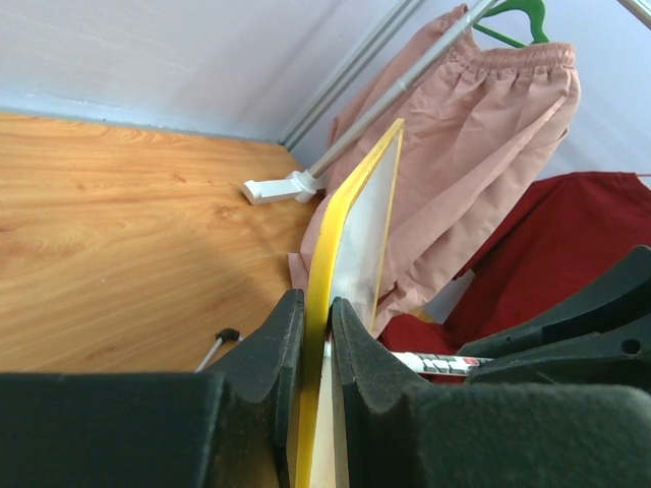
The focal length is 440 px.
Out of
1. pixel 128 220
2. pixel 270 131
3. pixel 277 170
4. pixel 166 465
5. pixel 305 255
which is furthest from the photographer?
pixel 270 131

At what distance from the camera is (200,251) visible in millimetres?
483

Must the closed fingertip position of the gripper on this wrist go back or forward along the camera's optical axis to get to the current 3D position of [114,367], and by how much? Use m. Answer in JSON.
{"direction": "forward", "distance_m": 0.167}

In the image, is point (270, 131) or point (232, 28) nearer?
point (232, 28)

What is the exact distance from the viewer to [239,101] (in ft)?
2.422

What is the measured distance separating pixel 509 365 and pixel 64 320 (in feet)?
0.976

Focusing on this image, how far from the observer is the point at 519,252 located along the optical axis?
77.3 cm

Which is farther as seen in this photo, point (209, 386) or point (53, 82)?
point (53, 82)

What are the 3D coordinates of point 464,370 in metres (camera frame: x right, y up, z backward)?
(0.074, -0.068, -0.235)

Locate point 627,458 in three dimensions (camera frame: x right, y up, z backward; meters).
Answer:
(0.021, -0.015, -0.031)

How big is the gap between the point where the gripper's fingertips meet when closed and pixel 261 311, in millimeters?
351

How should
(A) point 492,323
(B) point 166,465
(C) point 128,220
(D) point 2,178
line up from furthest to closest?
(A) point 492,323, (C) point 128,220, (D) point 2,178, (B) point 166,465

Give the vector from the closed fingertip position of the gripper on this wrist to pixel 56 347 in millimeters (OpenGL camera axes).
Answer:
(-182, -51, -146)

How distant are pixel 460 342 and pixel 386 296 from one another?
26.6 centimetres

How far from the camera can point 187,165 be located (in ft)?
1.927

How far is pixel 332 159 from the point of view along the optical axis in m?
0.759

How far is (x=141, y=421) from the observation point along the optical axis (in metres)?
0.031

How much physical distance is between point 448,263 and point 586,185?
0.348 m

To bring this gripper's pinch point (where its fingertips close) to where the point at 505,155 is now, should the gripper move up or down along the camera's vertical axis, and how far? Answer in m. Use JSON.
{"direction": "up", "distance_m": 0.121}

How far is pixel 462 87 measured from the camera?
0.612 meters

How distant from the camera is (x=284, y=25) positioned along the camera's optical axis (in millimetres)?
659

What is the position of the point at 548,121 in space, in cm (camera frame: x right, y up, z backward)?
(25.1, 13.8, -49.6)

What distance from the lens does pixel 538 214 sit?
2.539 ft

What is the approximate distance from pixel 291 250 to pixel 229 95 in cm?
27.9

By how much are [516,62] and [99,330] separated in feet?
1.824

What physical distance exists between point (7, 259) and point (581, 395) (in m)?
0.375

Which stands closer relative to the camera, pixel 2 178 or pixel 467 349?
pixel 467 349
